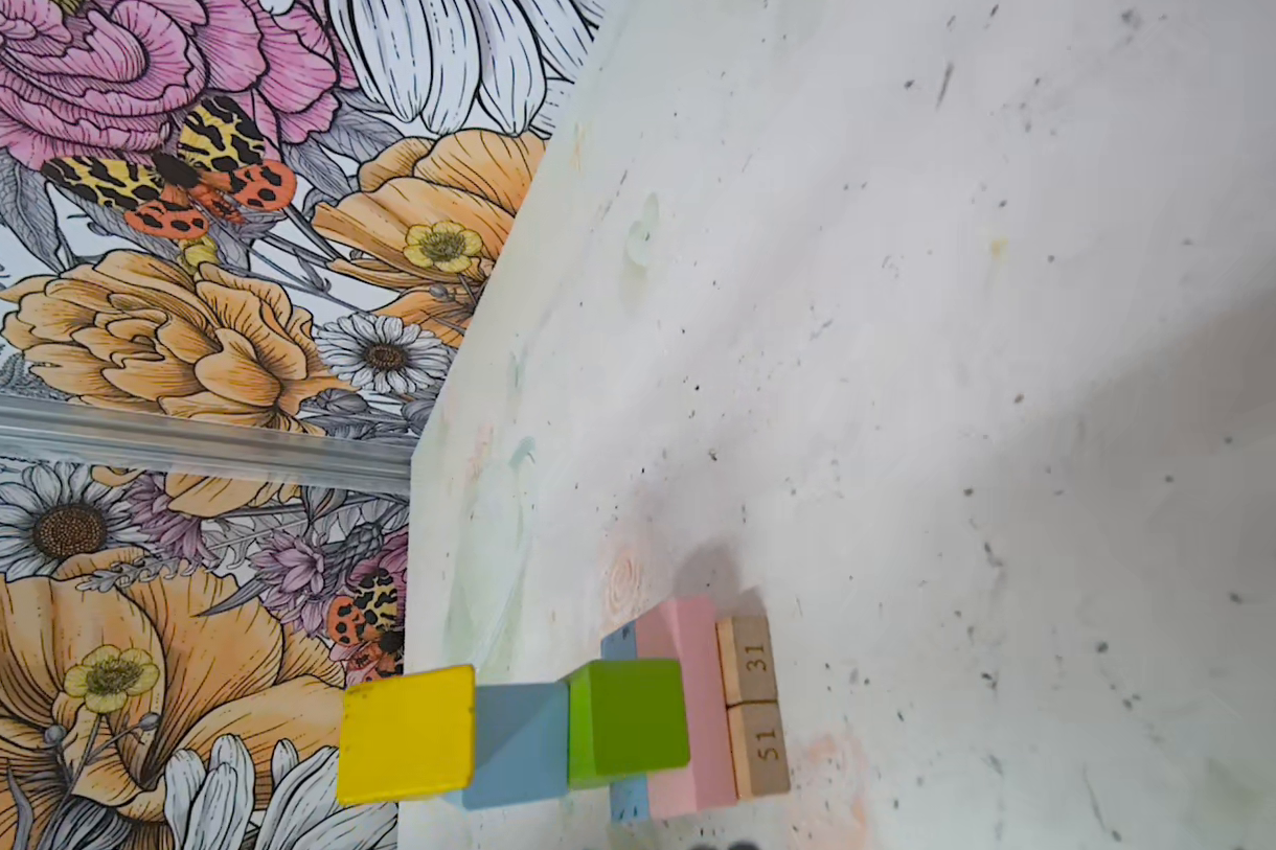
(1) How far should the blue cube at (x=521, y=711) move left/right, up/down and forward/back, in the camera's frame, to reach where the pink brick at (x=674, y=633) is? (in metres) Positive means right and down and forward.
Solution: 0.041, -0.016, 0.021
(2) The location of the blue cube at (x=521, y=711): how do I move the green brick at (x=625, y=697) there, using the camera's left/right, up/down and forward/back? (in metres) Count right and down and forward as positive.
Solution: -0.029, 0.003, -0.002
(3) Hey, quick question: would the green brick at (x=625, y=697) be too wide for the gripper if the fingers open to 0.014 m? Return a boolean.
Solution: true
